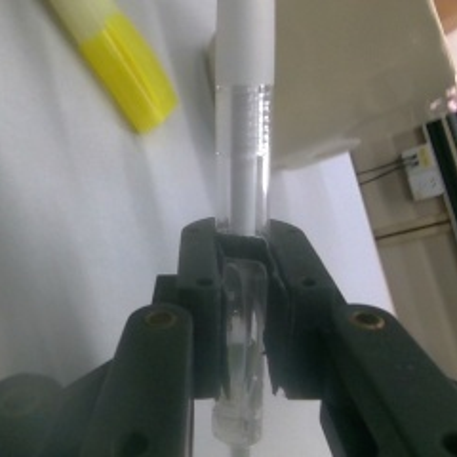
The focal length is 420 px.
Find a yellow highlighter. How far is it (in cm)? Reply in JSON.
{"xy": [115, 50], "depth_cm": 14.9}
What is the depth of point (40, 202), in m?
0.122
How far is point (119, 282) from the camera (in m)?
0.139
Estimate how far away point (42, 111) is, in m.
0.132
